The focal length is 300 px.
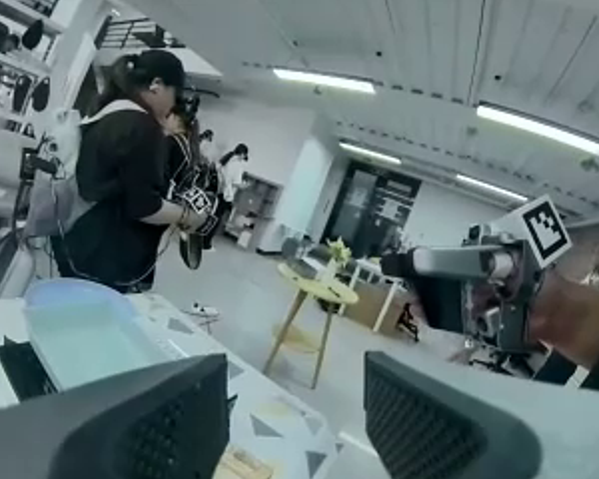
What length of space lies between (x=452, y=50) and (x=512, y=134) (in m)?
1.615

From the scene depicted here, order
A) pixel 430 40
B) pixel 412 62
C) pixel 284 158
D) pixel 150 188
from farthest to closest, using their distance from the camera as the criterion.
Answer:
pixel 284 158 > pixel 412 62 > pixel 430 40 > pixel 150 188

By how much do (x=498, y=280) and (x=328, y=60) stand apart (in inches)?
143.90

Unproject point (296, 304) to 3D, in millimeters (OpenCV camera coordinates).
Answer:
(-19, 436, 2008)

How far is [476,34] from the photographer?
5.953ft

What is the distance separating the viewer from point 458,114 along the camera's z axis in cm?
323.8

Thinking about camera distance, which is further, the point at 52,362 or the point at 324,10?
the point at 324,10

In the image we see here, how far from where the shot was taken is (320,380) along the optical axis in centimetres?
217.7

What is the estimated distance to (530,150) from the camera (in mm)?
3227

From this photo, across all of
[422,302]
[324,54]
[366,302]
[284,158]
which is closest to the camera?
[422,302]

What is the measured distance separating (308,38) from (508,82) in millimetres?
2061

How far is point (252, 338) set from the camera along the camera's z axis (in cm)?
239.7

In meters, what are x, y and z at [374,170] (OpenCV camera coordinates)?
(1.229, -1.115, 4.765)

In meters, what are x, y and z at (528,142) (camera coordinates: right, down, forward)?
(2.799, -1.125, 3.068)

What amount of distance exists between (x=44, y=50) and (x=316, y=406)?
12.633ft

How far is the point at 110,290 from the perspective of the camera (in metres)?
0.675

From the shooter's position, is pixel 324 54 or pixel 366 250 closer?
pixel 324 54

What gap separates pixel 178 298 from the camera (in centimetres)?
255.1

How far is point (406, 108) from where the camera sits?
12.096ft

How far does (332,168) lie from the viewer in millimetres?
4918

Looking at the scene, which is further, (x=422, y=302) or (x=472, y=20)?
(x=472, y=20)

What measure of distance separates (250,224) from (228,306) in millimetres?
2164

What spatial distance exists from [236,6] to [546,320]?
11.638 feet
